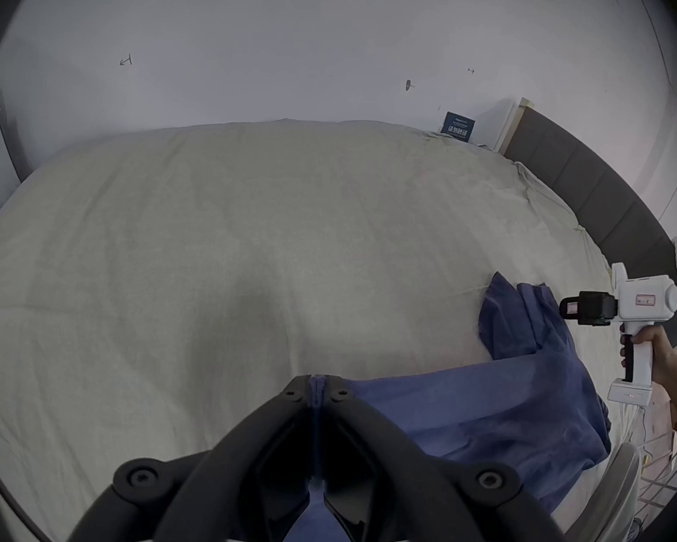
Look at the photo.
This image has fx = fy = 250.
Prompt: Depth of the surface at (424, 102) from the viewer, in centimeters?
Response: I'd estimate 80.0 centimeters.

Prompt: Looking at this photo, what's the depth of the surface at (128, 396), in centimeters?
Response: The surface at (128, 396) sits about 16.0 centimeters away.

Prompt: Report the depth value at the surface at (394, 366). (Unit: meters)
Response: It's roughly 0.248 meters from the lens.

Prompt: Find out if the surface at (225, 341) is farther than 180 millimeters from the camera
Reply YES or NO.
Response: YES

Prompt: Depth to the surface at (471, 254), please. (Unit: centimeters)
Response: Roughly 39.6 centimeters from the viewpoint.

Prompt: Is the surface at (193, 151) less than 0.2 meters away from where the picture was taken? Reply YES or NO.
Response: NO

